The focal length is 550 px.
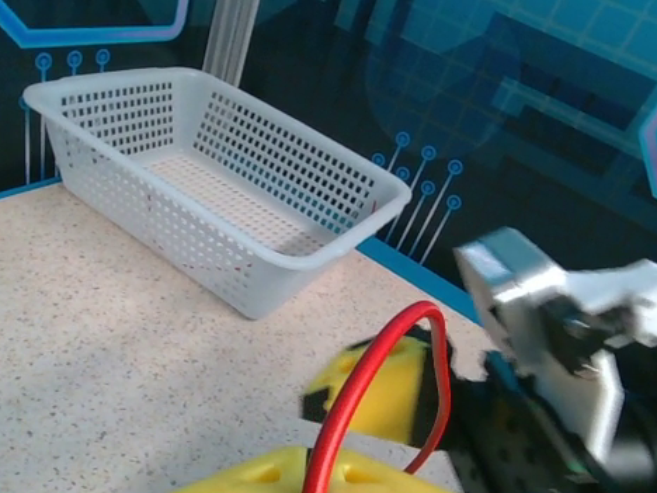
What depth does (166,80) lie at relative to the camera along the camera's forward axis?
0.678 m

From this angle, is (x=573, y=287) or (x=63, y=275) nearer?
(x=573, y=287)

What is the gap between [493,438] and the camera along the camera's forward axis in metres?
0.225

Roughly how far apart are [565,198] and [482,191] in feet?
0.298

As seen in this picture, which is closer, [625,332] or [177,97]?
[625,332]

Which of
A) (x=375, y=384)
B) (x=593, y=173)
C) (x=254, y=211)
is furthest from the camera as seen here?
(x=254, y=211)

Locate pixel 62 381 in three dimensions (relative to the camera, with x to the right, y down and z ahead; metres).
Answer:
(-0.199, 0.100, 0.393)

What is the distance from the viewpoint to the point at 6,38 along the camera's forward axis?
1.634 feet

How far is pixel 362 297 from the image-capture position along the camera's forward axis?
23.92 inches

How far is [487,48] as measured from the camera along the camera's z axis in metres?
0.606

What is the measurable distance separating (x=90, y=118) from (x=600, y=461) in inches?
22.79

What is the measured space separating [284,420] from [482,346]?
270mm

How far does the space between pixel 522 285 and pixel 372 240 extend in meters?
0.552

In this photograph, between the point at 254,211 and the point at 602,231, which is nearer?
the point at 602,231

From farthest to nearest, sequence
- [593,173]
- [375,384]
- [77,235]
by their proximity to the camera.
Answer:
[593,173] → [77,235] → [375,384]

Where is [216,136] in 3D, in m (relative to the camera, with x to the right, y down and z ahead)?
(-0.147, -0.143, 0.720)

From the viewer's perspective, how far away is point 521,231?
650 millimetres

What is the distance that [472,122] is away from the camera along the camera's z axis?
63.9 cm

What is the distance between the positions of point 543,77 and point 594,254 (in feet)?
0.659

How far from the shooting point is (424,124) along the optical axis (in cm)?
66.6

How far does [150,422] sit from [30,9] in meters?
0.395

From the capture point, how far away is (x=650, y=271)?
0.639 ft

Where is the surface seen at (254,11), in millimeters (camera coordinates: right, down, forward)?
(-96, -303, 720)
